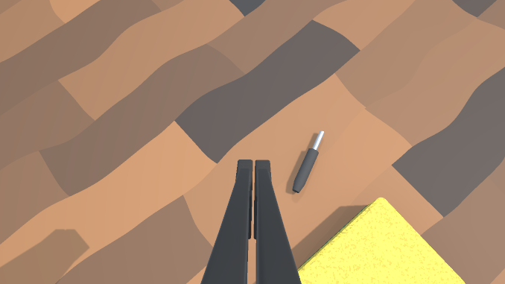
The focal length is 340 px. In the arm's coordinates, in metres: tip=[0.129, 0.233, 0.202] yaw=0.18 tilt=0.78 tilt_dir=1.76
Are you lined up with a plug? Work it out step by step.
Plug: at (307, 165)
Going straight down, the gripper lands at: (253, 226)
Error right in the image ≈ 0.038 m
Error up in the image ≈ 0.043 m
Image right, in the arm's axes = (cos(yaw), sin(yaw)) = (cos(0.18), sin(0.18)) = (0.984, 0.179)
Image up, in the arm's axes = (-sin(yaw), cos(yaw)) = (-0.179, 0.984)
Move = error right * image right + error up * image up = 0.038 * (0.984, 0.179) + 0.043 * (-0.179, 0.984) = (0.030, 0.049) m
New position = tip + move = (0.129, 0.233) + (0.030, 0.049) = (0.159, 0.282) m
Length of the move = sqrt(0.030^2 + 0.049^2) = 0.057 m
Lined up (within 0.02 m)? 0.057 >= 0.02, so no
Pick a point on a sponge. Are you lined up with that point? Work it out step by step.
Sponge: at (378, 273)
Going straight down, the gripper lands at: (253, 226)
Error right in the image ≈ 0.076 m
Error up in the image ≈ -0.031 m
Image right, in the arm's axes = (cos(yaw), sin(yaw)) = (cos(0.18), sin(0.18)) = (0.984, 0.179)
Image up, in the arm's axes = (-sin(yaw), cos(yaw)) = (-0.179, 0.984)
Move = error right * image right + error up * image up = 0.076 * (0.984, 0.179) + (-0.031) * (-0.179, 0.984) = (0.080, -0.017) m
New position = tip + move = (0.129, 0.233) + (0.080, -0.017) = (0.209, 0.216) m
Length of the move = sqrt(0.080^2 + (-0.017)^2) = 0.082 m
Lined up (within 0.02 m)? 0.082 >= 0.02, so no
